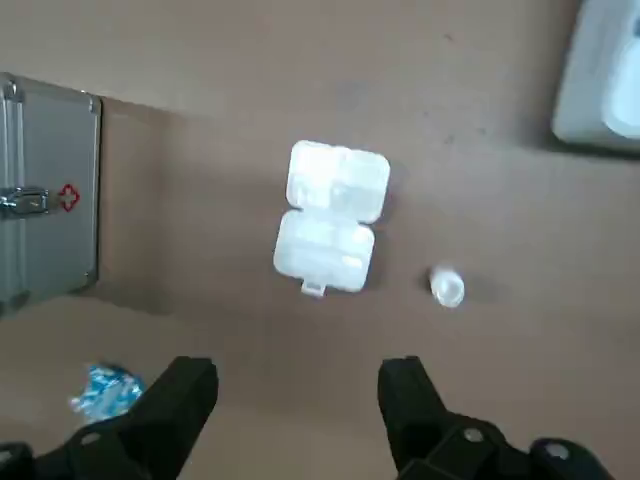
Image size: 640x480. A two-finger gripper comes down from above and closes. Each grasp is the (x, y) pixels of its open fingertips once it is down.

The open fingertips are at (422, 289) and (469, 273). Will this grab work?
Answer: Yes

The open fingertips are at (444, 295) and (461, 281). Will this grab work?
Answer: No

